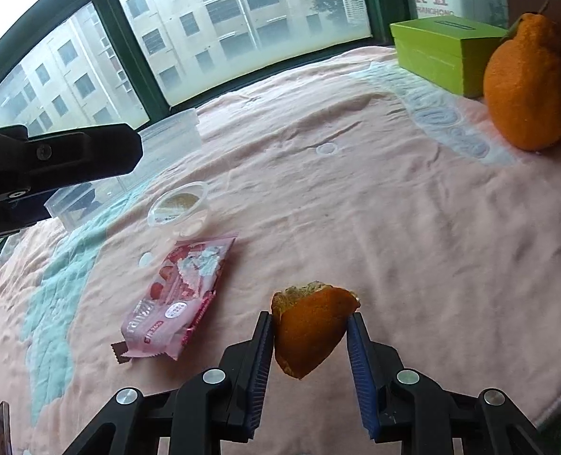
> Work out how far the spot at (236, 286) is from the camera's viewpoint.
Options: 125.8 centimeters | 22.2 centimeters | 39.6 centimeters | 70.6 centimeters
22.2 centimeters
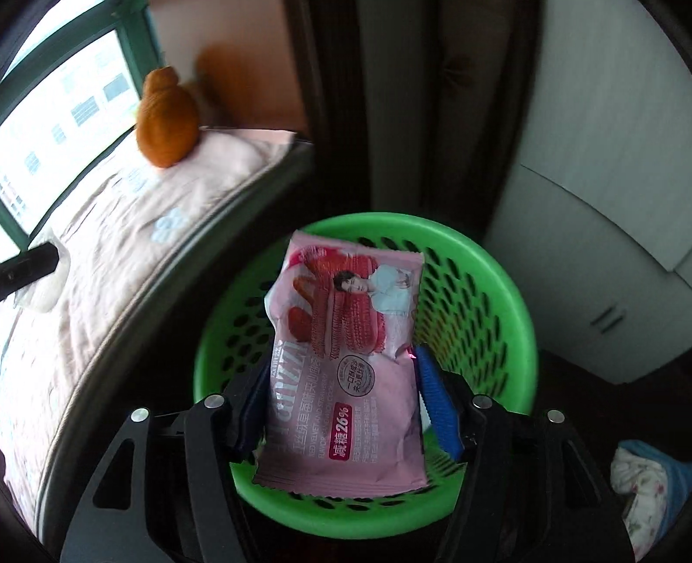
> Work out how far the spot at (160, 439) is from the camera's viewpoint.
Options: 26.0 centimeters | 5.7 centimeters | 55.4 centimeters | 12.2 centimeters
5.7 centimeters
